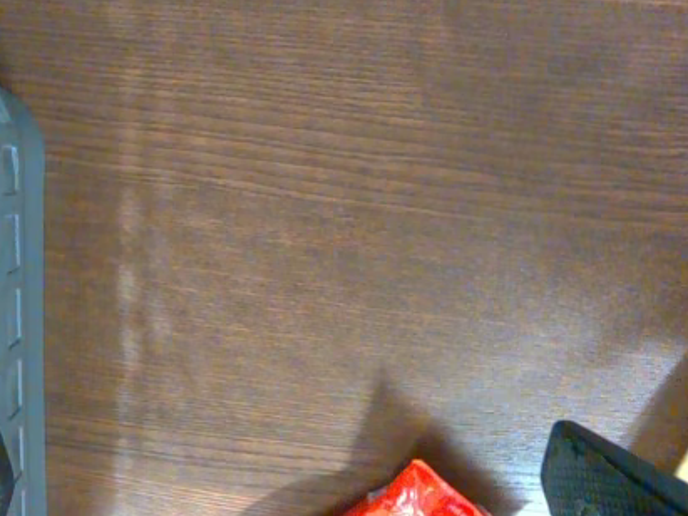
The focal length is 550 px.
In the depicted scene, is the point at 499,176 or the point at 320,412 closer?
the point at 499,176

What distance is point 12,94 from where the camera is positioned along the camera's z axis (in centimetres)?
26.1

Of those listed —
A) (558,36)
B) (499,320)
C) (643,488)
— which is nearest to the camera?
(643,488)

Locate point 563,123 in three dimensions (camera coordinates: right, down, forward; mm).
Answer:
(103, -64, 272)

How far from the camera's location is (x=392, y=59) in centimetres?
26.8

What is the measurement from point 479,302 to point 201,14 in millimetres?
202

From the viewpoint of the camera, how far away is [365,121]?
0.897ft

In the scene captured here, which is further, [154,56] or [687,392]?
[687,392]

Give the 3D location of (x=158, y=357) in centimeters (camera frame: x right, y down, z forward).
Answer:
(-10.5, 5.6, 29.7)

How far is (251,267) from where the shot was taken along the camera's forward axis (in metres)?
0.29

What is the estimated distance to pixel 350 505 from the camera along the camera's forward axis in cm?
31.1

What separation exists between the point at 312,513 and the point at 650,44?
0.30 m

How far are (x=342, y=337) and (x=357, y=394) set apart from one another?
33mm

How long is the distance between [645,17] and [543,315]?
5.74 inches

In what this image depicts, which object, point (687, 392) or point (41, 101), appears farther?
point (687, 392)

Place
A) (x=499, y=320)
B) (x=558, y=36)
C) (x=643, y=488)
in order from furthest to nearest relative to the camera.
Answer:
(x=499, y=320), (x=558, y=36), (x=643, y=488)

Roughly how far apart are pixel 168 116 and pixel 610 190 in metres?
0.22

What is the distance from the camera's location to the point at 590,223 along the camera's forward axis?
281 millimetres

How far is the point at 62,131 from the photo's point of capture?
0.28 m

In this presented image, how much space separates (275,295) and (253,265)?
0.065ft

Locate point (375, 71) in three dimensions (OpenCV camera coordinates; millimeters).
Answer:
(15, -91, 269)

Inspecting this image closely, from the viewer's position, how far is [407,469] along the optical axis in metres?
0.28

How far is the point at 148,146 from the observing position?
10.89 inches
